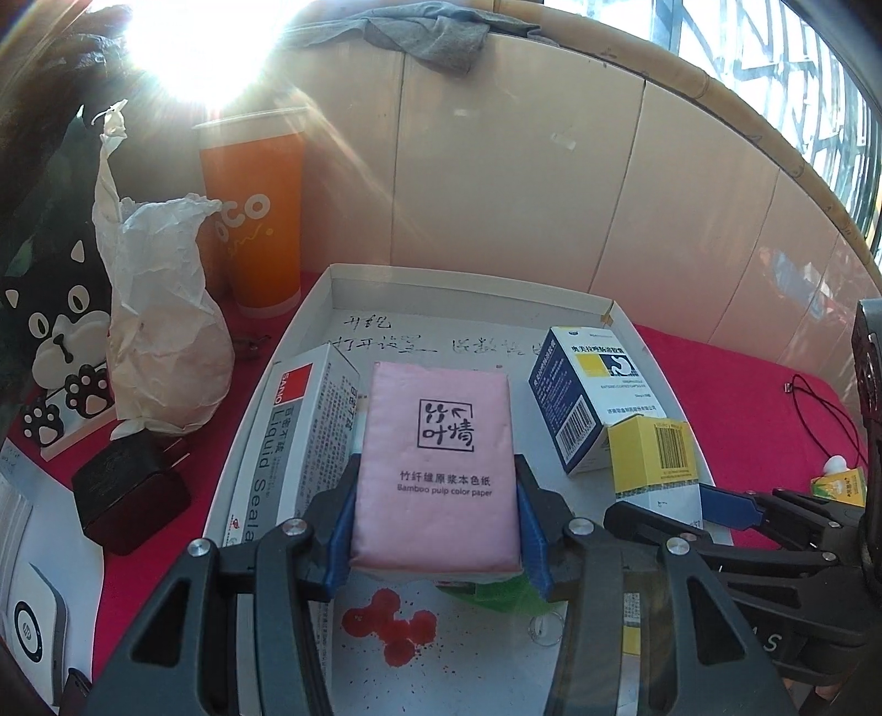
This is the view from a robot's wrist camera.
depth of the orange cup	7.4 inches
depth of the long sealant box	5.2 inches
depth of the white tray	10.5 inches
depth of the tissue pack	3.8 inches
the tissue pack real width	1.9 inches
